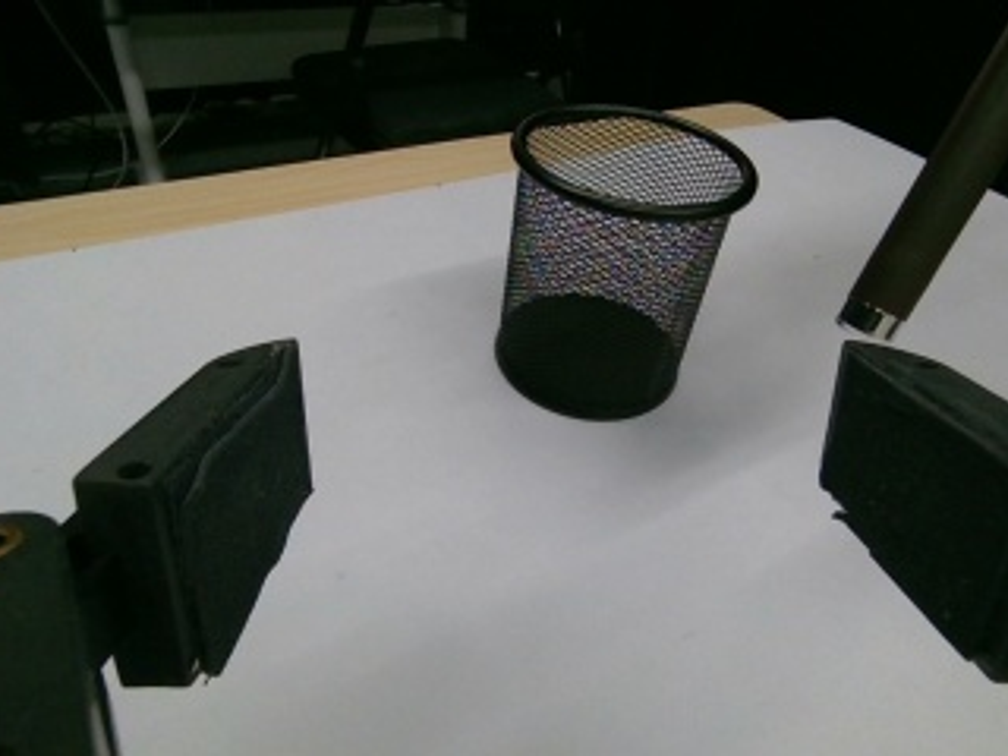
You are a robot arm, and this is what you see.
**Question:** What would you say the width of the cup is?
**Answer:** 7.4 cm

